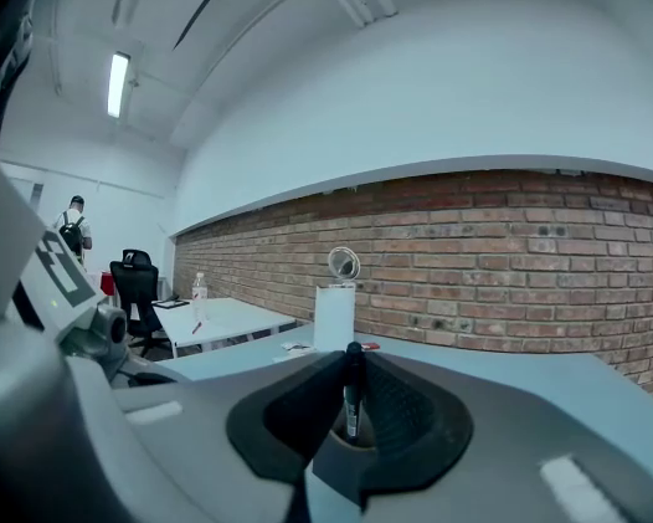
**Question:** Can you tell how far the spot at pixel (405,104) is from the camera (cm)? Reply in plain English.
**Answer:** Close to 56.9 centimetres.

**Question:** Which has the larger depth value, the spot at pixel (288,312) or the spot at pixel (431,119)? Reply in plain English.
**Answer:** The spot at pixel (288,312) is further.

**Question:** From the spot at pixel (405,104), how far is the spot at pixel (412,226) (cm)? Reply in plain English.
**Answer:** Around 49.7 centimetres, point to point.

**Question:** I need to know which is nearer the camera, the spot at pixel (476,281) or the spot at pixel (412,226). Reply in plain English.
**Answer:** Should be the spot at pixel (476,281).

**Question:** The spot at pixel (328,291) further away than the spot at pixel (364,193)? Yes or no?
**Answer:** No.

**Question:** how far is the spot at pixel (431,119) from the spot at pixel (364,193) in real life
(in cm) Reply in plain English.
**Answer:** Straight line: 40.5 centimetres.

